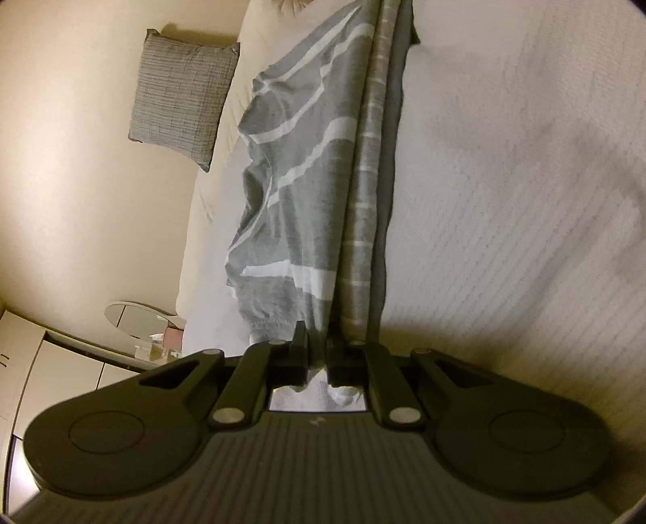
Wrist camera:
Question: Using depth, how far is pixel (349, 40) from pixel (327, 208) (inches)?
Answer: 4.3

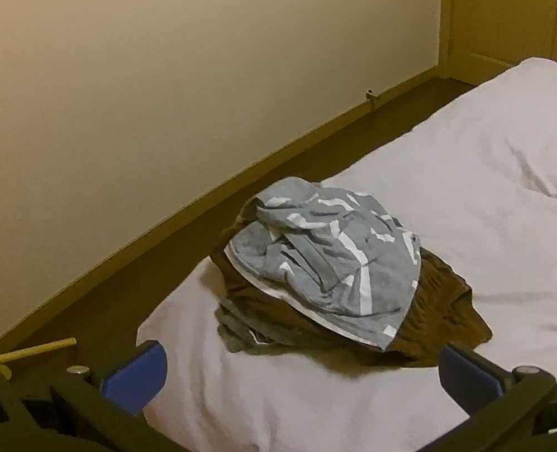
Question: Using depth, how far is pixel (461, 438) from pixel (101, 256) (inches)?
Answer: 54.1

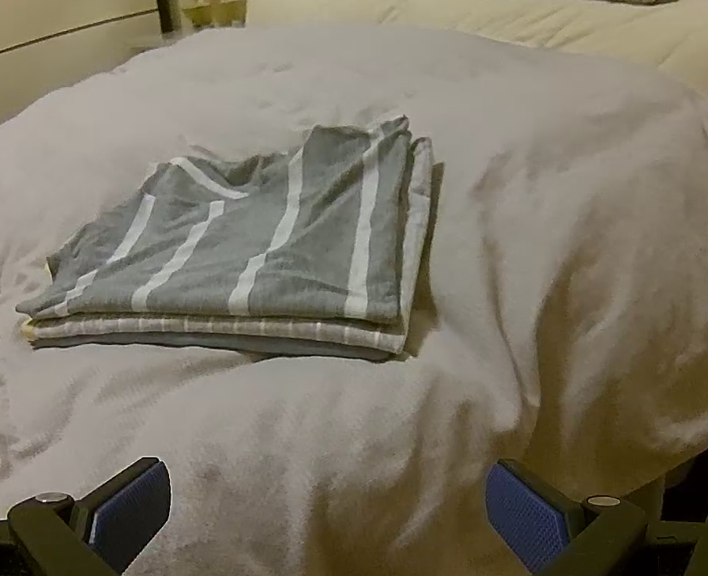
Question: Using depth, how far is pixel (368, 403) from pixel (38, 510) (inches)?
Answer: 10.1

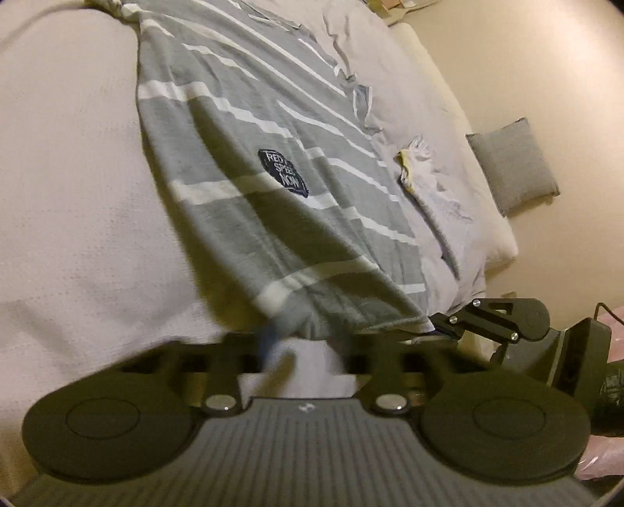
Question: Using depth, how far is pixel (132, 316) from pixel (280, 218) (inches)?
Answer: 4.5

